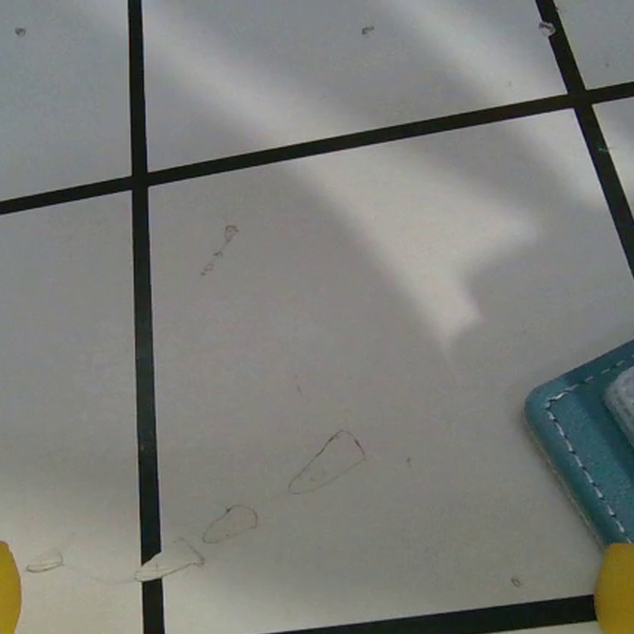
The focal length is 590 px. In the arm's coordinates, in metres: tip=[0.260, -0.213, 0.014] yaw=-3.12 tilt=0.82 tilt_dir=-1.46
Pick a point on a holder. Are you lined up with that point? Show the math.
Holder: at (582, 446)
Where the gripper would land if it went straight down: (311, 573)
Error right in the image ≈ 0.047 m
Error up in the image ≈ 0.020 m
Image right, in the arm's axes = (cos(yaw), sin(yaw)) = (cos(-3.12), sin(-3.12)) = (-1.000, -0.022)
Image up, in the arm's axes = (-sin(yaw), cos(yaw)) = (0.022, -1.000)
Move = error right × image right + error up × image up = 0.047 × (-1.000, -0.022) + 0.020 × (0.022, -1.000) = (-0.047, -0.021) m
New position = tip + move = (0.260, -0.213) + (-0.047, -0.021) = (0.213, -0.234) m
Length of the move = √((-0.047)² + (-0.021)²) = 0.051 m
Lined up (within 0.02 m)? 0.051 ≥ 0.02, so no
